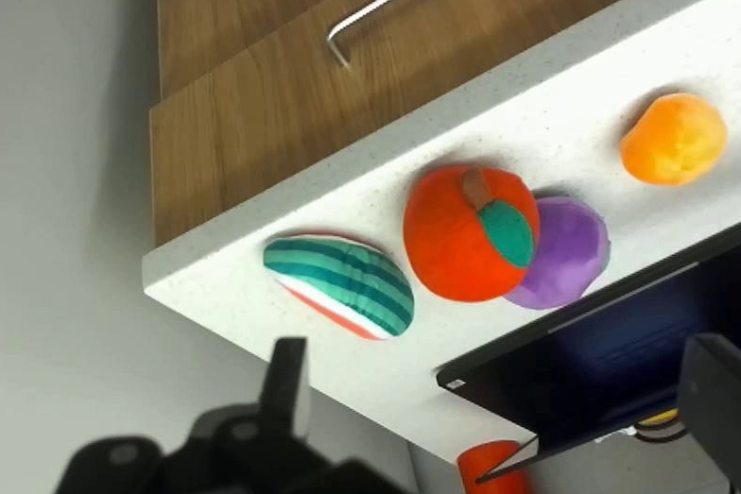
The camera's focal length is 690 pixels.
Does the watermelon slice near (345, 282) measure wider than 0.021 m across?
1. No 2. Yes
2. Yes
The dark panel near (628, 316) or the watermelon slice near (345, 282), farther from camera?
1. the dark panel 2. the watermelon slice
1. the dark panel
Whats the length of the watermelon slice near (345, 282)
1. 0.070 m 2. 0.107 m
2. 0.107 m
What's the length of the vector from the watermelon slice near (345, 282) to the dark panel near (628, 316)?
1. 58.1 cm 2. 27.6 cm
2. 27.6 cm
